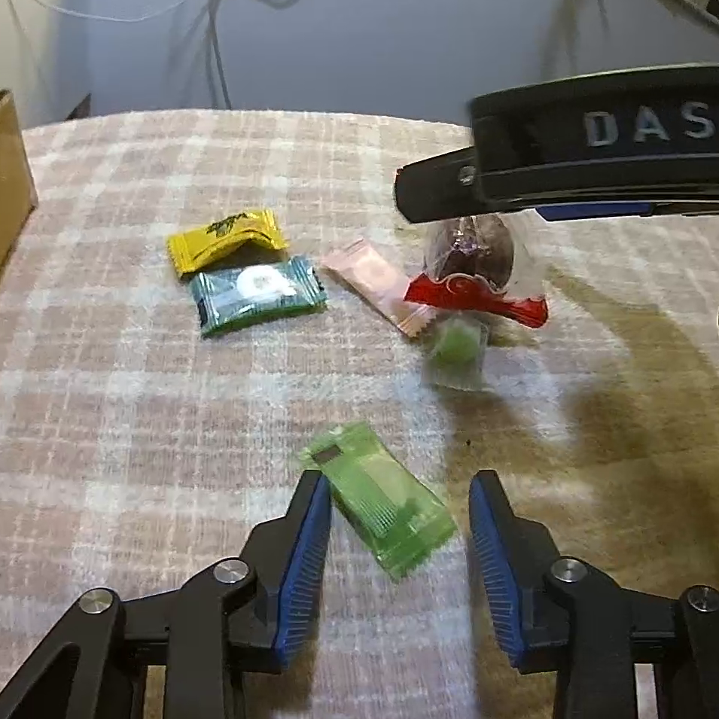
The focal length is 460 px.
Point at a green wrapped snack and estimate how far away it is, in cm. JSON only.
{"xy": [383, 501], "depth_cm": 12.0}
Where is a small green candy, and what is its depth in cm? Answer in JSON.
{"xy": [456, 350], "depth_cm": 16.0}
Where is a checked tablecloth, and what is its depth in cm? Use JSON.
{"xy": [108, 391], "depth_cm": 12.8}
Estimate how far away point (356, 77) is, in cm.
57.9
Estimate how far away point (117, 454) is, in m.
0.117
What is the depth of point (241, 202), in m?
0.193
